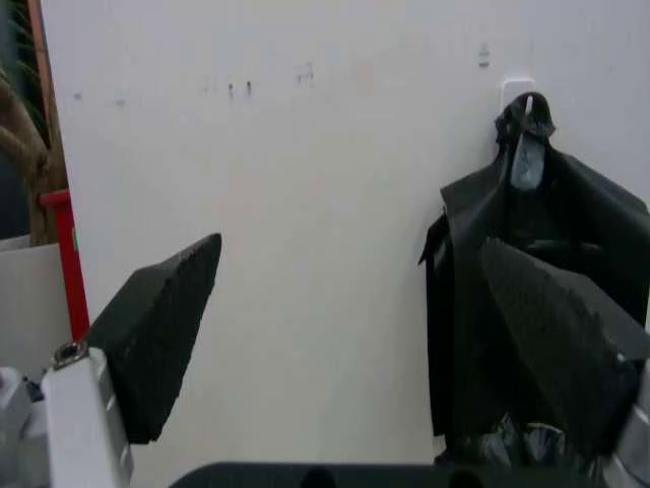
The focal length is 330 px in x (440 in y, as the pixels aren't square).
the surface at (x=527, y=132) distance to camera (metres): 0.477
measured depth of the surface at (x=428, y=357) (metres): 0.571
measured depth of the surface at (x=386, y=127) (metres): 0.535
